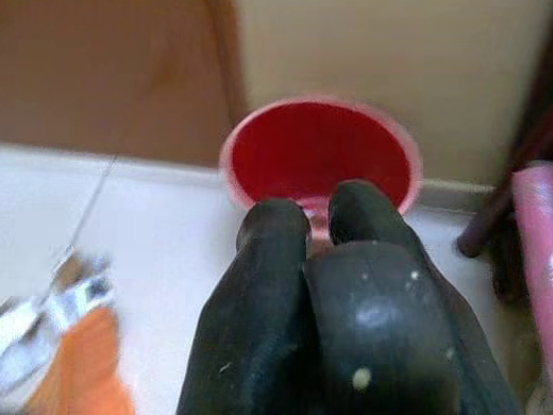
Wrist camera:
**When you look at this photo, can you tell me which of the two, pixel (x=84, y=153) or pixel (x=450, y=200), is positioned farther away from the camera that took it?**
pixel (x=84, y=153)

**Need to know if pixel (x=103, y=354) is further from the camera than pixel (x=114, y=263). True or false?**
false

**I'd like to know which is nearer the camera: pixel (x=533, y=283) or pixel (x=83, y=225).**
pixel (x=533, y=283)

